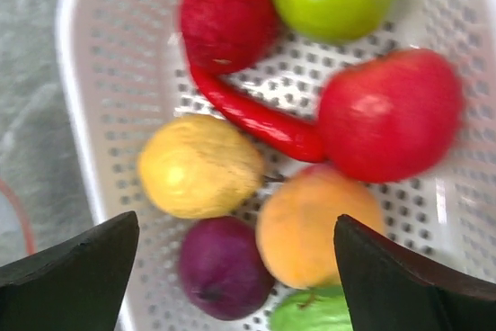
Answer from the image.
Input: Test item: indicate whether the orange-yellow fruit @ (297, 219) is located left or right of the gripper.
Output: Right.
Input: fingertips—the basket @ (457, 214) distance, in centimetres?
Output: The gap is 16.4 centimeters.
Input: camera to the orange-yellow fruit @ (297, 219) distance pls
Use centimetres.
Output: I'd estimate 20.3 centimeters.
